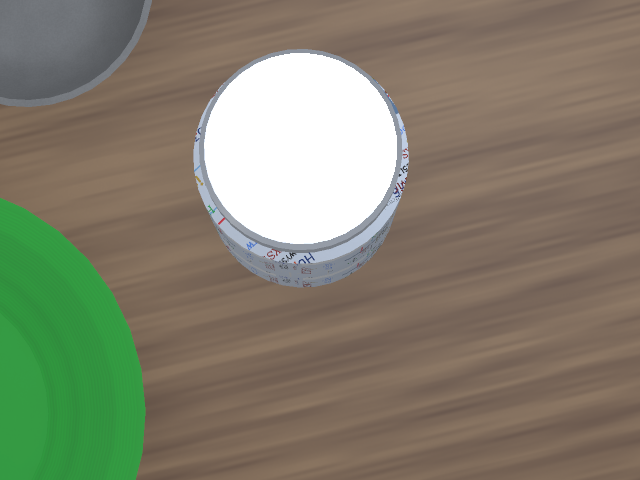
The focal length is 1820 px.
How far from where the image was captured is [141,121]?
79.2cm

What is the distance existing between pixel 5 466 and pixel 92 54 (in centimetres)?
18.0

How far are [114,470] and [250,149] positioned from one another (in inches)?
6.91

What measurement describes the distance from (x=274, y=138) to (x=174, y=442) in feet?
0.58

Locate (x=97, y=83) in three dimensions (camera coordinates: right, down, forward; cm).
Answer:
(-9.4, -6.6, 76.5)

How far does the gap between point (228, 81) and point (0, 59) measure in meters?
0.17

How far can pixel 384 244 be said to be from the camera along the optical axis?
2.579 feet

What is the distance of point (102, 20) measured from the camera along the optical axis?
79.1 cm

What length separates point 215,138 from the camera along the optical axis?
2.154 feet

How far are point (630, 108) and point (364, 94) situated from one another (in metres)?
0.18

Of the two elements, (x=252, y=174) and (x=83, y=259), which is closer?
(x=252, y=174)

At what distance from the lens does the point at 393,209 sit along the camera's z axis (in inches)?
26.53

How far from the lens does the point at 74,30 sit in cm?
79.2

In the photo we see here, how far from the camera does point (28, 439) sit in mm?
773

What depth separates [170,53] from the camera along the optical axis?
79.5 centimetres

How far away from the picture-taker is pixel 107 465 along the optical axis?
2.495 feet

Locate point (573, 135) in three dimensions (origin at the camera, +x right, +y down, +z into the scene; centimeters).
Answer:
(11.0, -4.5, 79.2)

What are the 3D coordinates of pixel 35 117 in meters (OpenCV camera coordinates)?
(-0.124, -0.053, 0.792)

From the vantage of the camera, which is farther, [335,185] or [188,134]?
[188,134]

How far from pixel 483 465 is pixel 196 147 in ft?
0.66
